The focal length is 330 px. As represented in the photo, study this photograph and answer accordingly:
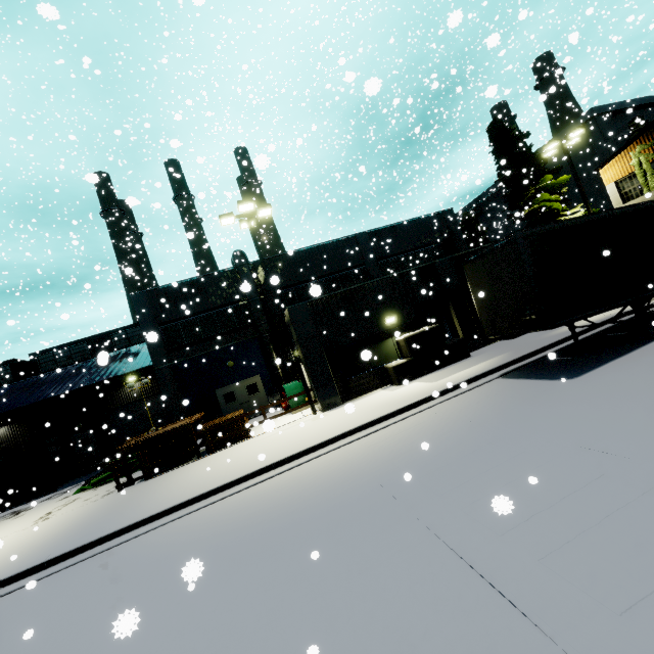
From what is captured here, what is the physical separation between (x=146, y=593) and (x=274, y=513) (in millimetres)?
2495

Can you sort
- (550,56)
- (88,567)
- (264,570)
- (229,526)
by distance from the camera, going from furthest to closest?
(550,56) > (88,567) > (229,526) > (264,570)

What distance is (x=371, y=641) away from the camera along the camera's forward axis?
337 centimetres

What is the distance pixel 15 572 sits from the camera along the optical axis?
8125 mm

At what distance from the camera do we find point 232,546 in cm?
628

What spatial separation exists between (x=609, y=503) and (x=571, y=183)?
43711 mm

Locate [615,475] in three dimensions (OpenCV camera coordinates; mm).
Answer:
(3986, 2053, 4516)

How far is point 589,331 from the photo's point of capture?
12898 millimetres

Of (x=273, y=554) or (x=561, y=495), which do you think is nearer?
(x=561, y=495)

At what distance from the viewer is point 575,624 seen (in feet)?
9.37

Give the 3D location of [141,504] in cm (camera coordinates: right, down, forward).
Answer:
(-584, 558, 1030)

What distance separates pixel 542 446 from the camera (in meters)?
5.95

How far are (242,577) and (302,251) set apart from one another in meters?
21.0

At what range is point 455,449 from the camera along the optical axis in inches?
278

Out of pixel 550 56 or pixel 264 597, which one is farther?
pixel 550 56

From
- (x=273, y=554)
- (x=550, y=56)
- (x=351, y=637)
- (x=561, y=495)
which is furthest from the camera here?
(x=550, y=56)

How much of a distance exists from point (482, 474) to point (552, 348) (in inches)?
354

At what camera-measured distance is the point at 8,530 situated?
13.9 meters

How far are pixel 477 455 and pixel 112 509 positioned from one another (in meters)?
11.6

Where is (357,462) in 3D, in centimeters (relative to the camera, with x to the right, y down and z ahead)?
(76, 342, 826)

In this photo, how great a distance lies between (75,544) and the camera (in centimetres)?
868

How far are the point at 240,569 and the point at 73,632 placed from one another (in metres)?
2.90

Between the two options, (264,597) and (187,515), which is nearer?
(264,597)
